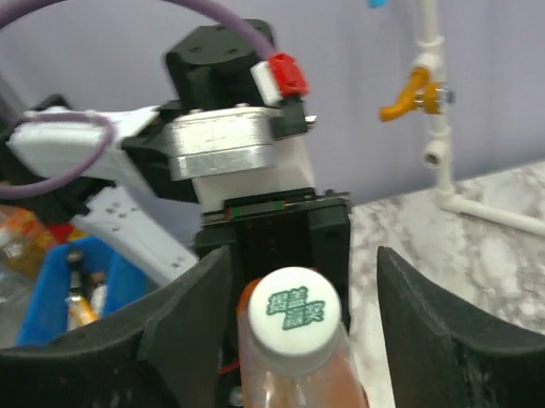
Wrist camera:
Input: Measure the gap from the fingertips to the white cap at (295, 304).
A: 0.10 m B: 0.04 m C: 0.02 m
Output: C
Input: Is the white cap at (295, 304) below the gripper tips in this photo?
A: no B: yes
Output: B
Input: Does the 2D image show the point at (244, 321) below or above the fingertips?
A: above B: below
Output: B
